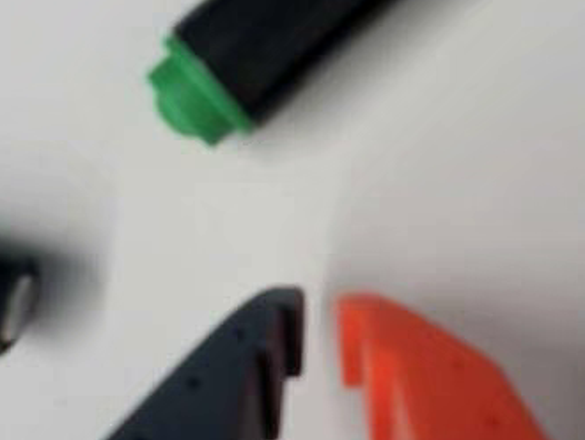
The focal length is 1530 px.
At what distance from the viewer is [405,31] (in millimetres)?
124

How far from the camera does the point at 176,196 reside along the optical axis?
0.400 ft

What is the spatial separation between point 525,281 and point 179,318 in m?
0.03

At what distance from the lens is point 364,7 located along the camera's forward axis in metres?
0.12

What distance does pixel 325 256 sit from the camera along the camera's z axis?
0.12 m

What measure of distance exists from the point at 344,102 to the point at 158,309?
2.2 centimetres

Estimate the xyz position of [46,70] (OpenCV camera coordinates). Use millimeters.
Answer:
(-19, -12, 121)

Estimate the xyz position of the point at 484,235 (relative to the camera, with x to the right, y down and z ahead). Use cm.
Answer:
(1.6, 0.1, 12.4)

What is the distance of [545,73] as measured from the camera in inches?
4.91

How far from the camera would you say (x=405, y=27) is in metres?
0.12

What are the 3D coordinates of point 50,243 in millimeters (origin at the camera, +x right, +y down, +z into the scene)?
(-19, 2, 121)

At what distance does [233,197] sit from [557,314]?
0.03 metres

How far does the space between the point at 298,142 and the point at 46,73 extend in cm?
2.1

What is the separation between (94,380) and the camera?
121 millimetres

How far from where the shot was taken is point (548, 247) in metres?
0.12

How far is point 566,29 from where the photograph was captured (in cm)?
12.5

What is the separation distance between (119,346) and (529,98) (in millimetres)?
38
